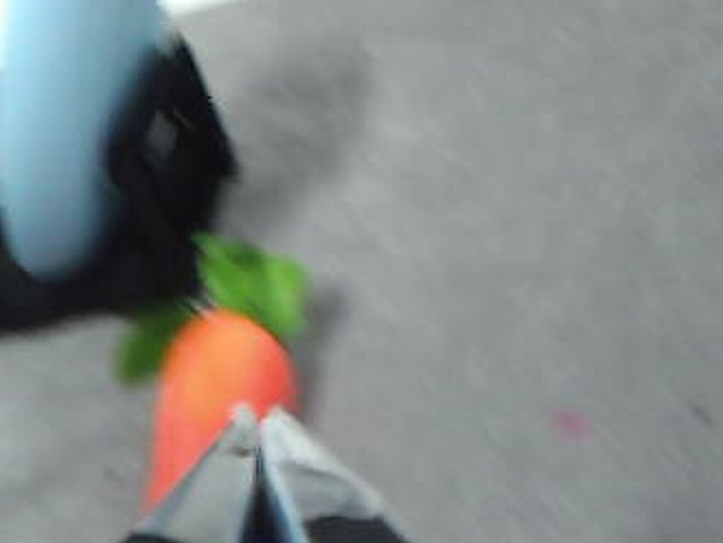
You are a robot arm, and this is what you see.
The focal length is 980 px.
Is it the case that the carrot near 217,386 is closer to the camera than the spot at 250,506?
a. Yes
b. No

b

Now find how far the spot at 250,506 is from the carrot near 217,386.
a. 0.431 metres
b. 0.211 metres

b

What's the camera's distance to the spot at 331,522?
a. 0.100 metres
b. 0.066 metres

a

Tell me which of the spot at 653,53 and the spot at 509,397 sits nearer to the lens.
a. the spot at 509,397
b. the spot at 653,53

a

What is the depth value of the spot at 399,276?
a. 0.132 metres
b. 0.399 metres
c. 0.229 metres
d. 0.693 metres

b

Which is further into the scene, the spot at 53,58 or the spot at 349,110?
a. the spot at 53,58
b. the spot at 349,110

b

